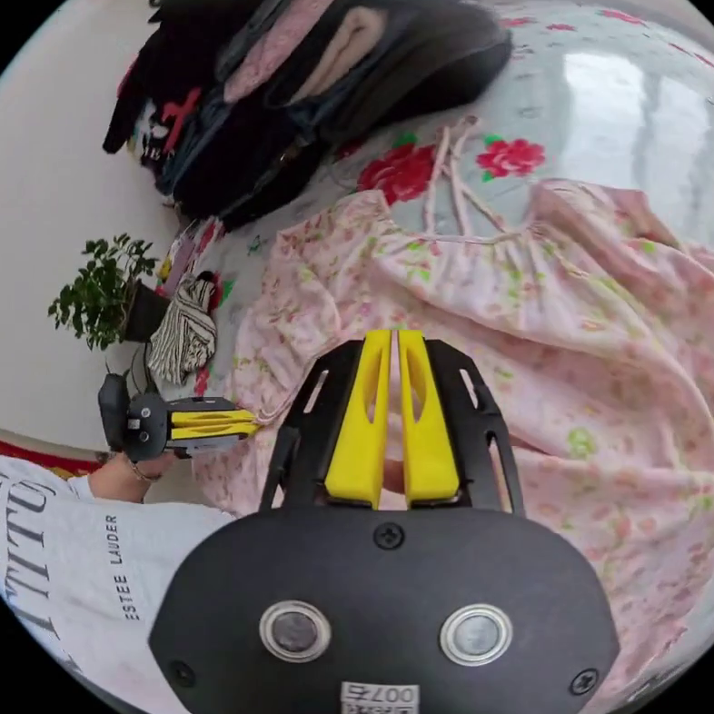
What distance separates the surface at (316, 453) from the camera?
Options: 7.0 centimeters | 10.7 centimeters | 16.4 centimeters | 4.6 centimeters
7.0 centimeters

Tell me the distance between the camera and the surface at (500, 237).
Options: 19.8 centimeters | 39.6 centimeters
19.8 centimeters

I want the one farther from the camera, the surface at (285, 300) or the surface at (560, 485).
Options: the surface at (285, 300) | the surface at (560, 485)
the surface at (285, 300)

